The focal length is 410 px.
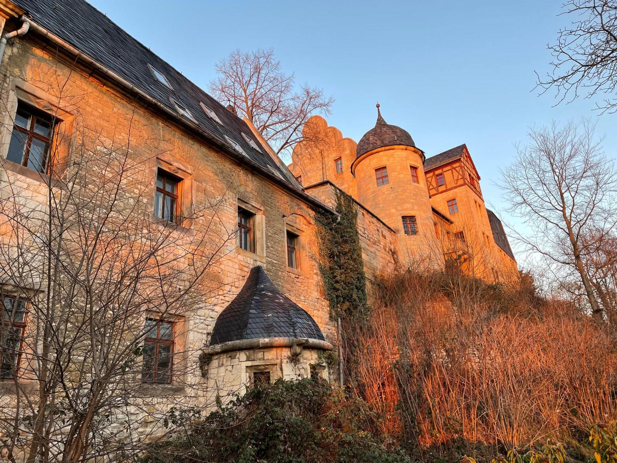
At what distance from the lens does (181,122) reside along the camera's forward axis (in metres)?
8.19

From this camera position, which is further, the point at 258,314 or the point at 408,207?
the point at 408,207

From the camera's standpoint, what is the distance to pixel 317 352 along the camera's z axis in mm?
7695

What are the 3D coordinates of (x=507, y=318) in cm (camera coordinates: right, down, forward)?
(468, 204, 970)

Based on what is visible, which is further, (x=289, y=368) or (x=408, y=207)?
(x=408, y=207)

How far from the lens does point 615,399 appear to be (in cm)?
766

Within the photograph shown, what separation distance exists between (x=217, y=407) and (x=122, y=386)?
311 cm

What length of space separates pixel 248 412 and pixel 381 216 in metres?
14.4

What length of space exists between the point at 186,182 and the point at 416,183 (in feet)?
45.0

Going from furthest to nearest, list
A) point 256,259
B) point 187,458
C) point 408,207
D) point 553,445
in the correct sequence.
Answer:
point 408,207 → point 256,259 → point 553,445 → point 187,458

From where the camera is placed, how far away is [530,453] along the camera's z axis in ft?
16.2

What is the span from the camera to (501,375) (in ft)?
21.6

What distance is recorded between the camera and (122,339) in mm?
3668

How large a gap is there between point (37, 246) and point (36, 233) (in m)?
0.51

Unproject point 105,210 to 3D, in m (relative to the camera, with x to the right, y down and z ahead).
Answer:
(-3.09, -0.33, 6.27)

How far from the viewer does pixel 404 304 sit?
10.7m

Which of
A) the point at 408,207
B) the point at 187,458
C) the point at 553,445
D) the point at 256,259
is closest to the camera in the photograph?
the point at 187,458

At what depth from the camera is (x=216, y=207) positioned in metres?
8.34

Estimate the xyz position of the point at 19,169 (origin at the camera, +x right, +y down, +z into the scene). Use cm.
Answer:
(-391, -84, 559)

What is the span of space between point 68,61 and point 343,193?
898 cm

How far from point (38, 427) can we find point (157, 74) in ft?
30.8

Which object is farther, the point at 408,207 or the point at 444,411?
the point at 408,207

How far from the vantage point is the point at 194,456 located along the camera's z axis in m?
4.46
